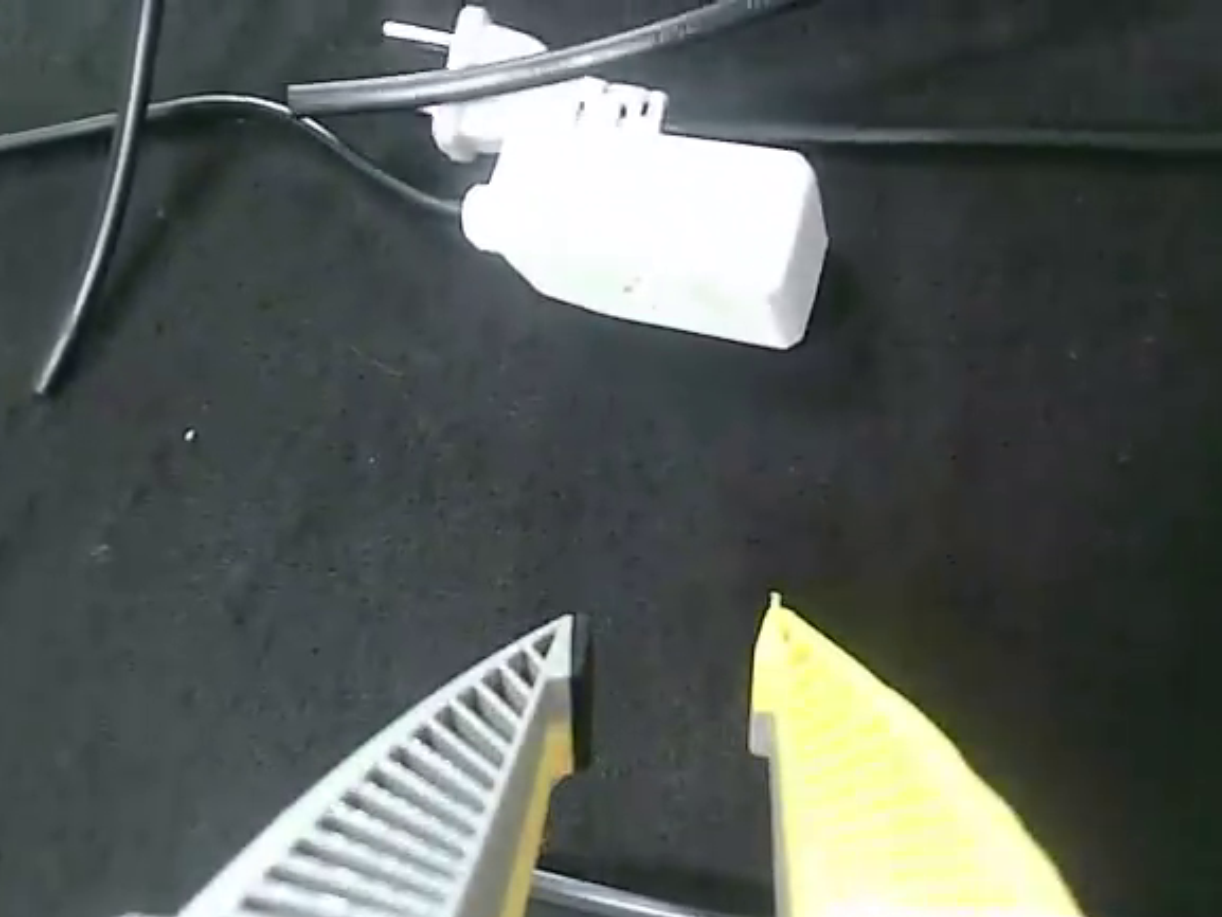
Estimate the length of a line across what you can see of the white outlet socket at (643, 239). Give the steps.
Actual size ~ 4.1 cm
Edge pixels: (628, 319), (663, 134)
Size in pixels = sqrt((663 - 628)**2 + (319 - 134)**2) = 188 px
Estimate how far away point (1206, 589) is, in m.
0.18
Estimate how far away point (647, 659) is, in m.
0.20
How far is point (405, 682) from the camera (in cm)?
22.2
